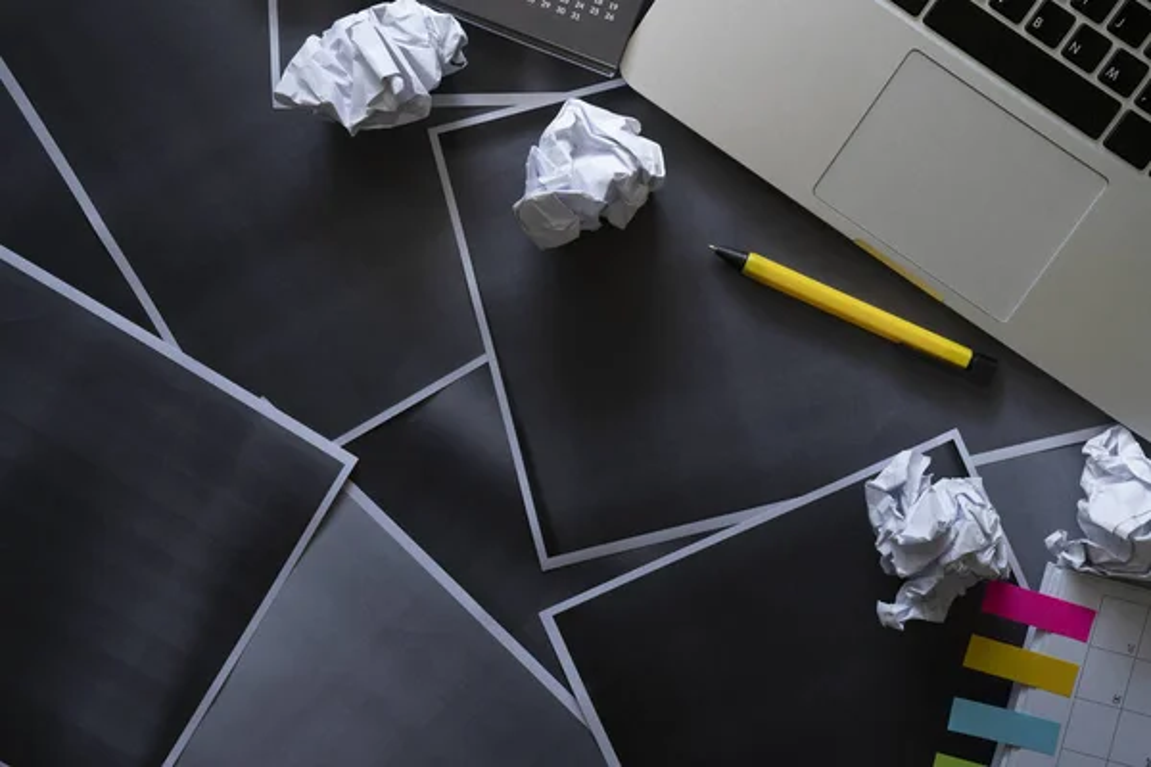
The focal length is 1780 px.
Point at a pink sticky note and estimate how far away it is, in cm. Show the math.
Pixel: (1038, 610)
Edges: (985, 593), (1090, 626)
Apparent size = sqrt((1090 - 985)**2 + (626 - 593)**2) = 110 px
True size ~ 4.9 cm
Distance from the camera = focal length * true size / apparent size = 1780 * 4.9 / 110 = 79.3 cm
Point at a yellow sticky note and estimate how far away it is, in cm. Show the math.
Pixel: (1021, 666)
Edges: (967, 650), (1073, 681)
Apparent size = sqrt((1073 - 967)**2 + (681 - 650)**2) = 110 px
True size ~ 4.9 cm
Distance from the camera = focal length * true size / apparent size = 1780 * 4.9 / 110 = 79.3 cm
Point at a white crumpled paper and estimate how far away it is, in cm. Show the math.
Pixel: (933, 537)
Edges: (912, 451), (946, 616)
Apparent size = sqrt((946 - 912)**2 + (616 - 451)**2) = 168 px
True size ~ 7.4 cm
Distance from the camera = focal length * true size / apparent size = 1780 * 7.4 / 168 = 78.4 cm
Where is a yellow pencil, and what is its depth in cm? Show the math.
Pixel: (858, 311)
Edges: (708, 246), (992, 372)
Apparent size = sqrt((992 - 708)**2 + (372 - 246)**2) = 311 px
True size ~ 13.9 cm
Distance from the camera = focal length * true size / apparent size = 1780 * 13.9 / 311 = 79.6 cm
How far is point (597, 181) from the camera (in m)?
0.773
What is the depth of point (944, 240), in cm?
76.8
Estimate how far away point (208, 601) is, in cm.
80.1
